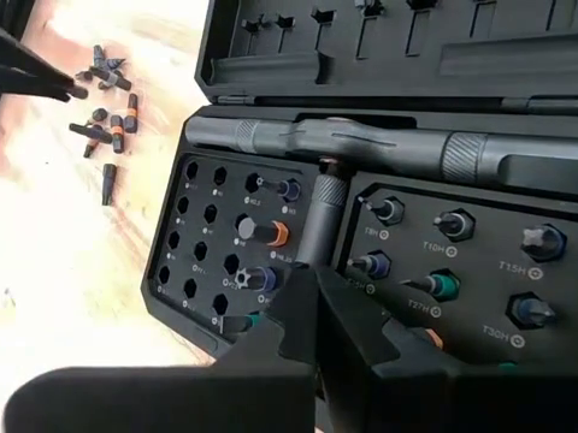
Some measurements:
Is the strip's pixel column index in the image lower than the long driver handle's?
A. no
B. yes
B
Would light from a torch held at the strip have to travel right or left across the picture to reach the long driver handle?
A. right
B. left
A
If rows were numbered upward starting from the bottom edge, which of the strip or the long driver handle would be in a higher-numbered row?
A. the long driver handle
B. the strip
A
